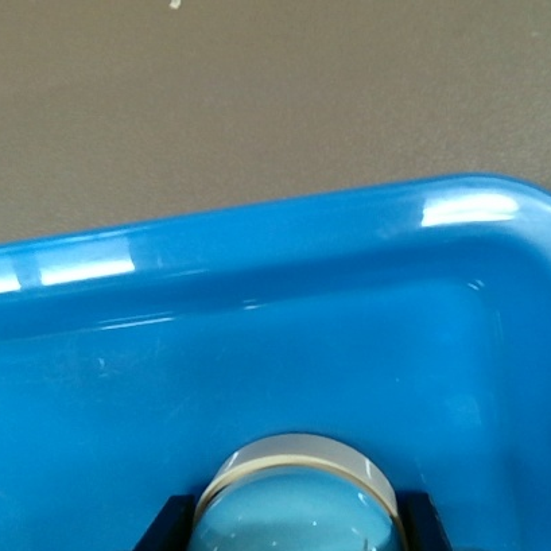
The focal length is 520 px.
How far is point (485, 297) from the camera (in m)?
0.14
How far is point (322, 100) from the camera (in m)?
0.14
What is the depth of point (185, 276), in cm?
12.2
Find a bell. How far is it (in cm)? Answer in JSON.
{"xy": [298, 540], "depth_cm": 12.2}
